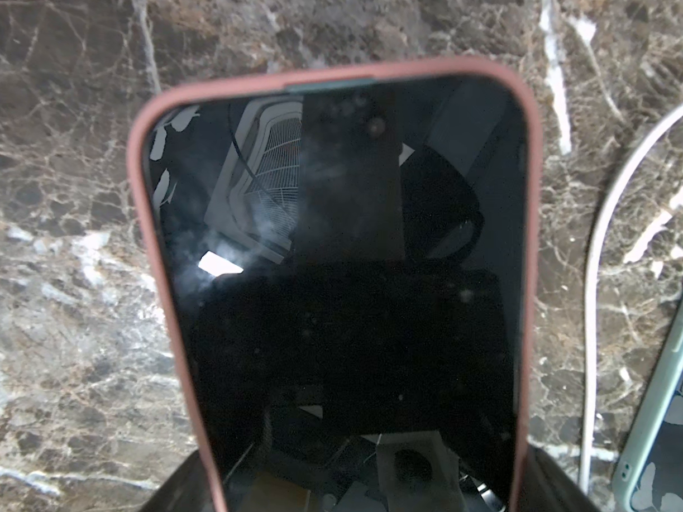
**Say the depth of the surface at <635, 34>.**
0.134 meters.

**Please report the distance between the lens and the surface at <628, 350>.**
0.163 meters.

**What's the z-distance of the surface at <84, 87> from the camera?**
0.130 meters.

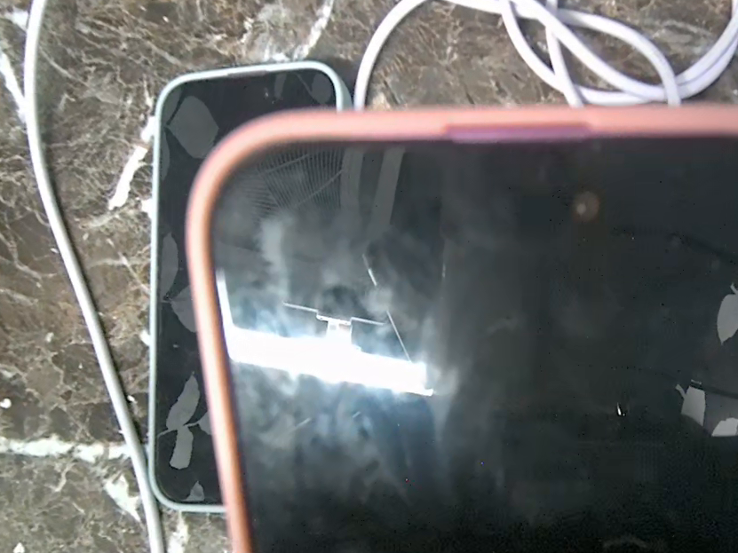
**Say the depth of the surface at <252, 409>.**
0.074 meters.

**Please report the distance between the lens and the surface at <121, 482>.**
0.254 meters.

**What's the z-distance of the surface at <171, 94> from the camera?**
0.261 meters.

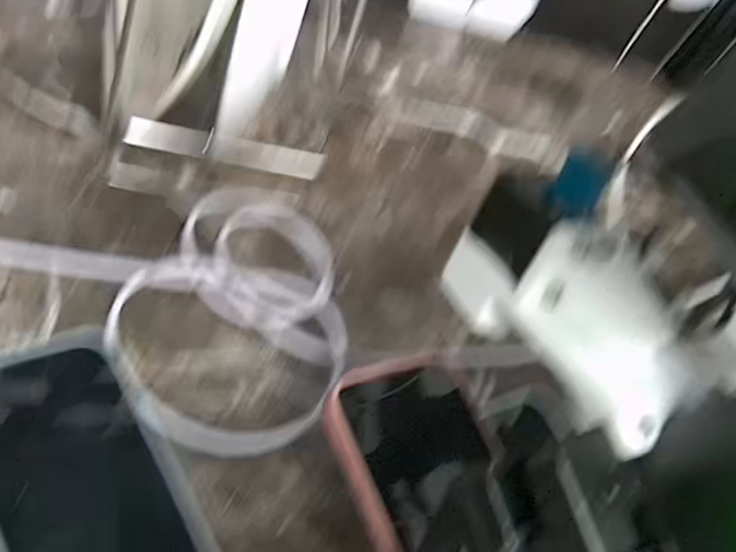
**Say the depth of the surface at <385, 148>.**
0.525 meters.

**Please report the distance between the lens and the surface at <65, 319>.**
0.336 meters.

**What's the z-distance of the surface at <271, 71> from the camera?**
0.353 meters.

